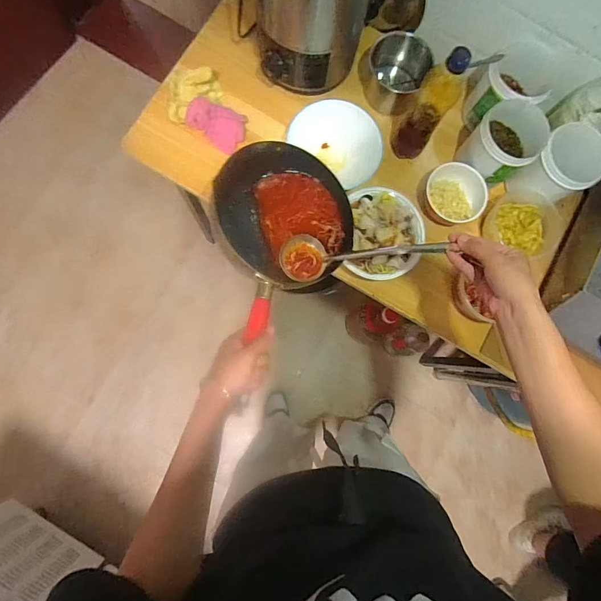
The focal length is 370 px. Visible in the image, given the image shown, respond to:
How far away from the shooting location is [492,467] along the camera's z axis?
1.393 metres

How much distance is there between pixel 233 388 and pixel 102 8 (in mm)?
1933

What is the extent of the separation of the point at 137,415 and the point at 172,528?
1113 mm

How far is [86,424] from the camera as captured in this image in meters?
1.330

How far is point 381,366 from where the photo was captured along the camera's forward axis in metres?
1.445

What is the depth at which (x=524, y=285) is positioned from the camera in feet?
1.390

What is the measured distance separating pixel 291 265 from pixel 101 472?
1232 mm

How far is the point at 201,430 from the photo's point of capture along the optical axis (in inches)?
16.06

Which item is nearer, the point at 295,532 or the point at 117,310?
the point at 295,532

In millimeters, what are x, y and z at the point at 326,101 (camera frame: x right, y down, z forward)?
(48, -362, 694)

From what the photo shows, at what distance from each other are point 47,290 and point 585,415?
160.1 centimetres

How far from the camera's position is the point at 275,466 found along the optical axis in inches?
25.63

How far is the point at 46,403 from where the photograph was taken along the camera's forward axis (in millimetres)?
1318

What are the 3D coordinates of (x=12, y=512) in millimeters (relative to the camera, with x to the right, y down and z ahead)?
(-831, 614, 1069)

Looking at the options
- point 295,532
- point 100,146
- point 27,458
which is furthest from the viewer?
point 100,146

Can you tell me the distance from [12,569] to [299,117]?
126.7 cm

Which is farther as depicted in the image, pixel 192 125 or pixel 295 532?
pixel 192 125

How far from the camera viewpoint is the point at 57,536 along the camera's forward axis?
1097 mm

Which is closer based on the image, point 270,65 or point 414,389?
point 270,65

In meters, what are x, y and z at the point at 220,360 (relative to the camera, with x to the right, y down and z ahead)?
(-0.095, 0.072, 0.442)

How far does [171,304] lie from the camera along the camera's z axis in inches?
56.03

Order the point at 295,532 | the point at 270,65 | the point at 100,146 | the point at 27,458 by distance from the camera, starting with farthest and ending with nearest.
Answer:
1. the point at 100,146
2. the point at 27,458
3. the point at 270,65
4. the point at 295,532

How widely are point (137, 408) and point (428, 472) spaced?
1126 mm
